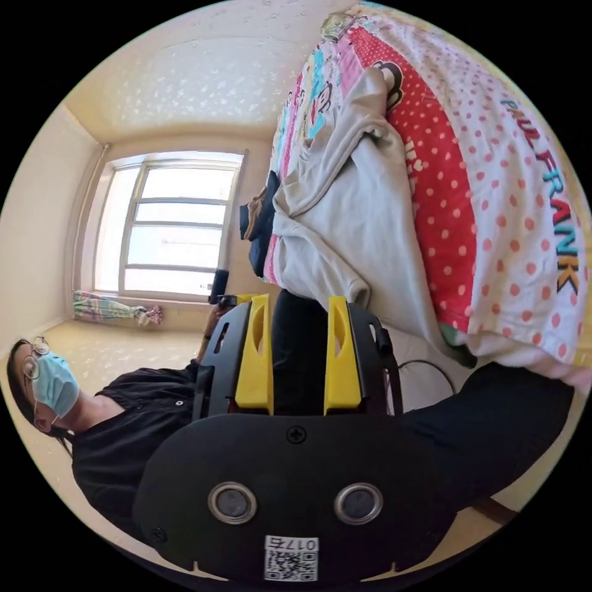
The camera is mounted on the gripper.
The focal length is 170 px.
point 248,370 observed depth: 0.07m
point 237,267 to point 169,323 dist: 1.11m
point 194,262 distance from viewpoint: 1.94m
